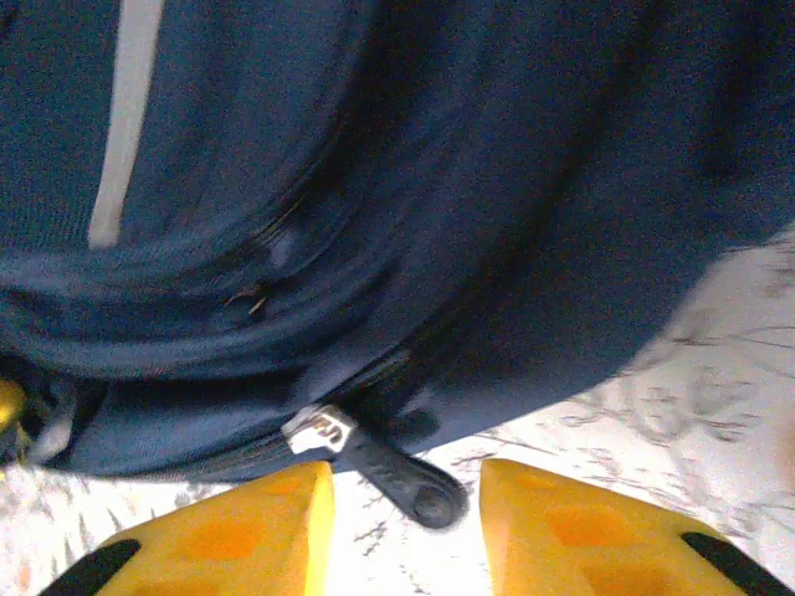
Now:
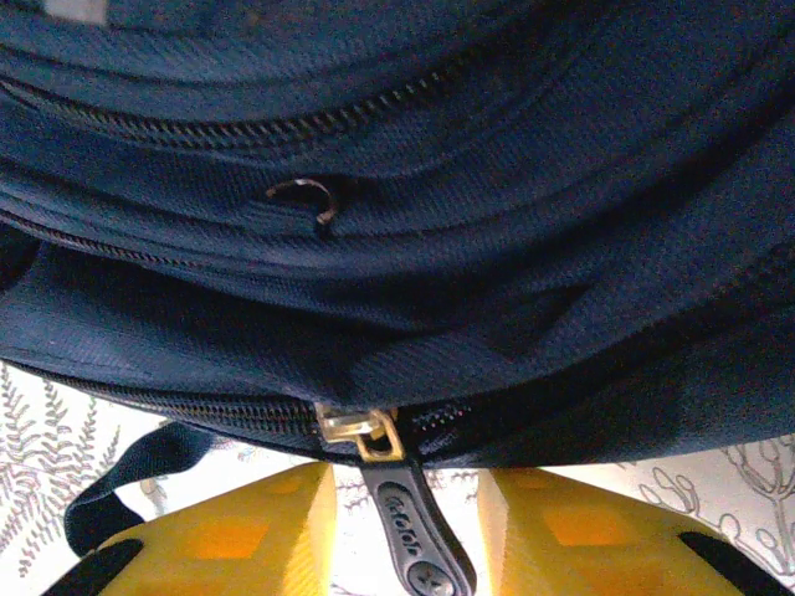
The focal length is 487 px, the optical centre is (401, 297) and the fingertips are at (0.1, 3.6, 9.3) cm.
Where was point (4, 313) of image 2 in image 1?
[91, 438]
